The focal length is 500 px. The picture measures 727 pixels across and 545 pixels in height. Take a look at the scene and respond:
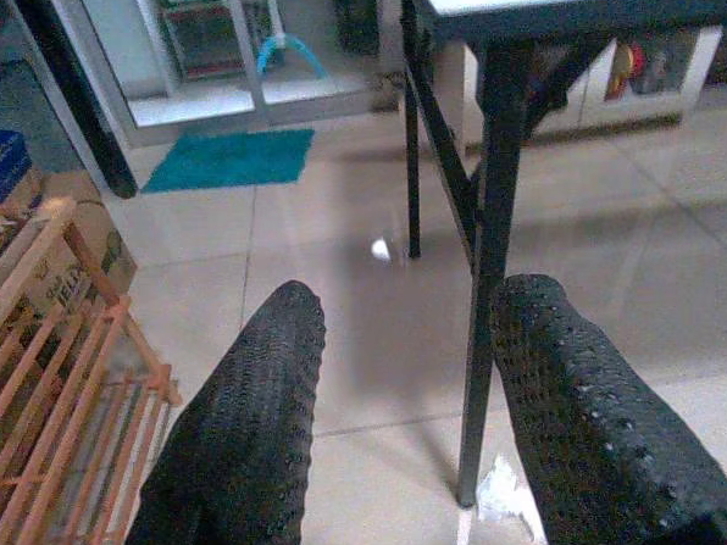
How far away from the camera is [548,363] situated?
7.2cm

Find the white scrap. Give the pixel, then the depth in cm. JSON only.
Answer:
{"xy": [499, 495], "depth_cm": 74.7}

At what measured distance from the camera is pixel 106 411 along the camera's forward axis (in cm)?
89.7

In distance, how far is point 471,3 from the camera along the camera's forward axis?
269 mm

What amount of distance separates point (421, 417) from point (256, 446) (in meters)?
0.832

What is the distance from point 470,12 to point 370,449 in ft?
2.324

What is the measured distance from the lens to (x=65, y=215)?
0.631 m

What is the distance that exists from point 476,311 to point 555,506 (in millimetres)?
419

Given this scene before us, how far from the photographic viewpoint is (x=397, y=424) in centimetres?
84.9

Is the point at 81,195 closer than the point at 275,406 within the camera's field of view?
No

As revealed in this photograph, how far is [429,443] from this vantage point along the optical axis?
820mm

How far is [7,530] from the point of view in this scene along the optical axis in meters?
0.526

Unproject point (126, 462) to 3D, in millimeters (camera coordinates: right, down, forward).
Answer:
(-385, 308, 802)

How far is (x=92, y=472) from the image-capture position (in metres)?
0.780

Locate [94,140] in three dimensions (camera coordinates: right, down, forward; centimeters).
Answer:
(-72.7, -35.7, 132.7)

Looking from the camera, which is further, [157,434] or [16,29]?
[16,29]

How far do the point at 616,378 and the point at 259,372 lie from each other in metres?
0.047

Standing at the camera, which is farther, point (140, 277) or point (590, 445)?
point (140, 277)
